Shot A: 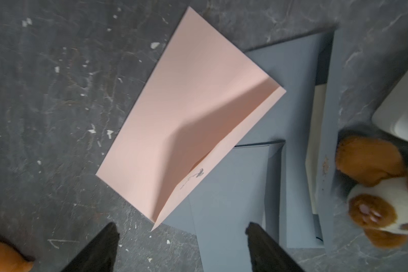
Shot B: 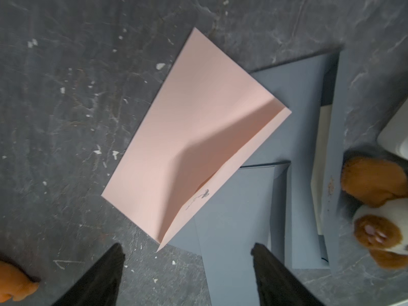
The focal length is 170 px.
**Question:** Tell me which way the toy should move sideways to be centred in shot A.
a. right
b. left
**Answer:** b. left

